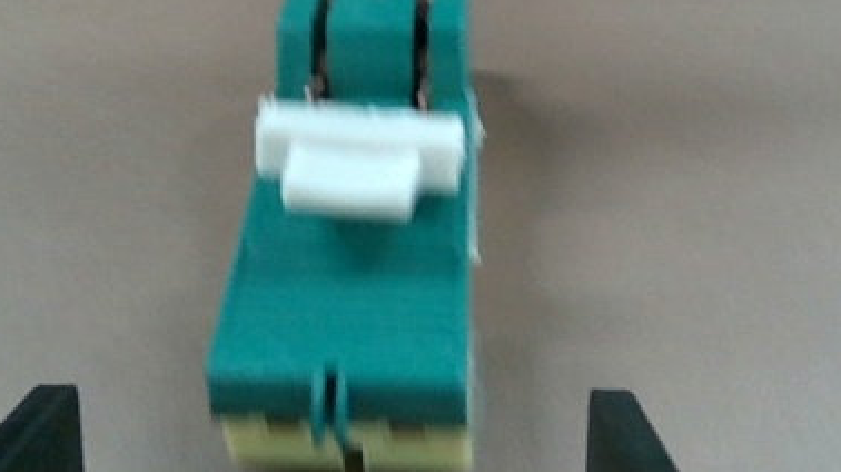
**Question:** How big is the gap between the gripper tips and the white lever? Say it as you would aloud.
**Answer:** Five centimetres.

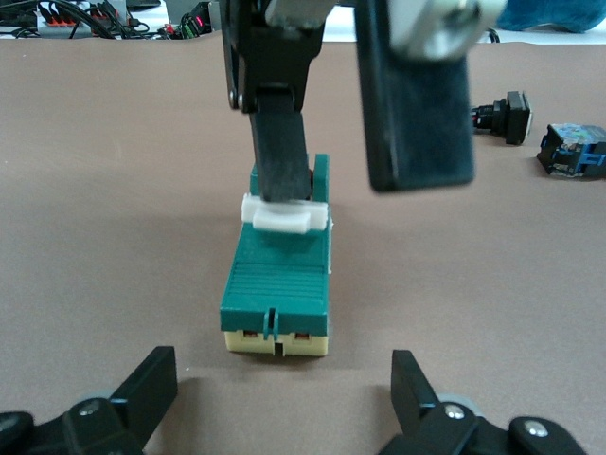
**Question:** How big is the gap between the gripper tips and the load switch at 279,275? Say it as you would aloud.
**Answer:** Four centimetres.

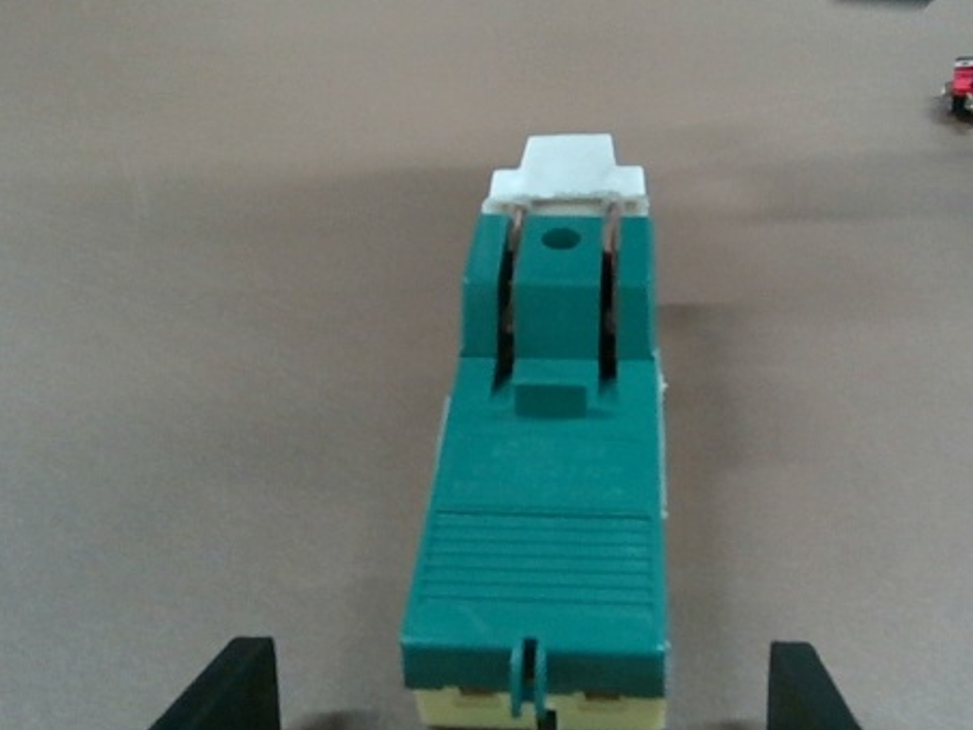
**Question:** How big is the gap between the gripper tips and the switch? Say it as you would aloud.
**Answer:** Four centimetres.

